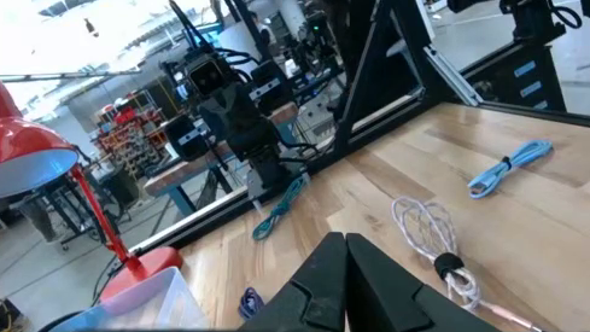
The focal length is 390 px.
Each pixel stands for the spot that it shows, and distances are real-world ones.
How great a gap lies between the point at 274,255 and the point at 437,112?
0.426 meters

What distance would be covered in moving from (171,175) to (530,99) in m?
1.509

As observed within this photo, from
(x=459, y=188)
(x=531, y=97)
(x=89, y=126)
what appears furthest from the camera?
(x=89, y=126)

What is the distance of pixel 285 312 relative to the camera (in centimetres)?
6.3

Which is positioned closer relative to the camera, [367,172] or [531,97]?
[367,172]

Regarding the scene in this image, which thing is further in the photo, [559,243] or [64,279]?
[64,279]

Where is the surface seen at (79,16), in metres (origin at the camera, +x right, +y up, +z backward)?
(-2.440, 1.687, -4.627)

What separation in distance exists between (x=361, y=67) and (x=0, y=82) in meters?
0.553

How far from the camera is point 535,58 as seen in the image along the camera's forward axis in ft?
2.573

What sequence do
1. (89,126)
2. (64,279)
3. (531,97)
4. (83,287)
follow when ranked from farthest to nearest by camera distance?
1. (89,126)
2. (64,279)
3. (83,287)
4. (531,97)

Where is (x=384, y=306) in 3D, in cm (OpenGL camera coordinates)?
(1.5, -2.4, -6.6)

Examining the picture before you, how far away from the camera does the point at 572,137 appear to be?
0.438 metres

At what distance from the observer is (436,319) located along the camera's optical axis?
60 mm

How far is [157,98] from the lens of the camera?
5.113 metres

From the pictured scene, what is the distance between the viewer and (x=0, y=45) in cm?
461.7

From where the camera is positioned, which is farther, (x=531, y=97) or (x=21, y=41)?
(x=21, y=41)

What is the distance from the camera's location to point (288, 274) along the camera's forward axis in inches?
19.04

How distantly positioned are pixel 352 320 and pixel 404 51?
2.502 ft

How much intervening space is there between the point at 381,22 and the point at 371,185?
333mm

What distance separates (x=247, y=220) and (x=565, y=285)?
546 mm

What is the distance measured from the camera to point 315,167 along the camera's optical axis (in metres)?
0.781

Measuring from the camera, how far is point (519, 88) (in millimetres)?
794

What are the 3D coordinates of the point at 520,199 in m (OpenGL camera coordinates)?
(0.232, -0.035, -0.387)
